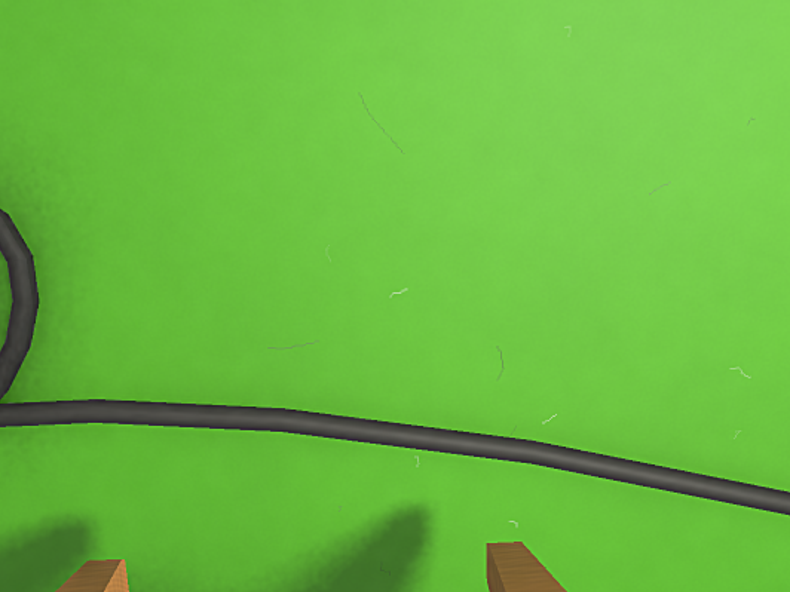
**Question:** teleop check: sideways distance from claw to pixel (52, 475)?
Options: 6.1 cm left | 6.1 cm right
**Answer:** 6.1 cm left

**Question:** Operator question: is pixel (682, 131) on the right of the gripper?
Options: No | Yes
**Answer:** Yes

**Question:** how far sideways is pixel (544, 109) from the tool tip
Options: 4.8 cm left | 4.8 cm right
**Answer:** 4.8 cm right

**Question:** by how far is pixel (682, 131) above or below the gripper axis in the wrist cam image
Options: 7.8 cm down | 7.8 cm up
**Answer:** 7.8 cm up

